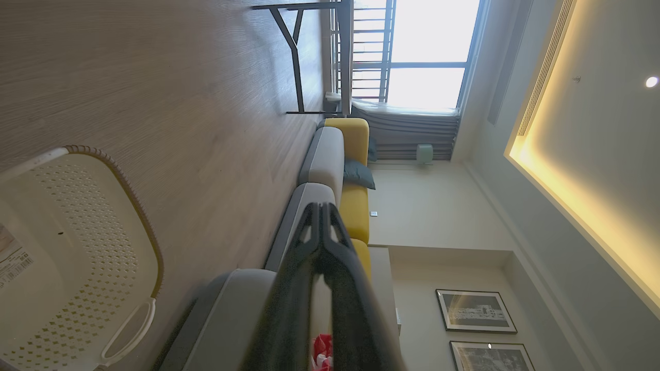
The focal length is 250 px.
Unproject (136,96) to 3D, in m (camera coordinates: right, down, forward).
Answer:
(-0.438, -0.185, 0.568)

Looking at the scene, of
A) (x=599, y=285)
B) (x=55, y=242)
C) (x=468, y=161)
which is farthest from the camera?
(x=468, y=161)

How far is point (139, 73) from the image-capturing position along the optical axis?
0.571 meters

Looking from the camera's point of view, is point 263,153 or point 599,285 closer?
point 263,153

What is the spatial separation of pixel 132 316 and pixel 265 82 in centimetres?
119.6

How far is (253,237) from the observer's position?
1231 millimetres

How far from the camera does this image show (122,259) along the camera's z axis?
0.439 meters

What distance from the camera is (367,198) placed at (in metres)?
2.706

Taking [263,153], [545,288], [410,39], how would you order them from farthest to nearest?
[410,39] > [545,288] > [263,153]

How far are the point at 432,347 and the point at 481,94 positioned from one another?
298.9 cm

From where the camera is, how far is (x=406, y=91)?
3.590 m

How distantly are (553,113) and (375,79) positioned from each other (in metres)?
2.046

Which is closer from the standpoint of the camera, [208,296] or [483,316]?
[208,296]

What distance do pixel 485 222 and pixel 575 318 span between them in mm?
1134

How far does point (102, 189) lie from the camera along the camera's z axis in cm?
38.3

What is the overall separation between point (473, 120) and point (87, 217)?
3960 millimetres

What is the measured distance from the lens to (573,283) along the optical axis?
1.939 m

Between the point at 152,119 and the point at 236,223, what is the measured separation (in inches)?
22.29

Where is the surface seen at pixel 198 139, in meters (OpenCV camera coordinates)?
(-0.411, -0.117, 0.799)

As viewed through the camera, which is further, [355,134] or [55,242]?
[355,134]

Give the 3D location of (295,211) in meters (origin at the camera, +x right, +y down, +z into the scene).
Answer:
(-0.206, 0.224, 1.616)

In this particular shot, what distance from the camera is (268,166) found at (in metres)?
1.410

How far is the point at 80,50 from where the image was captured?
44.0 cm
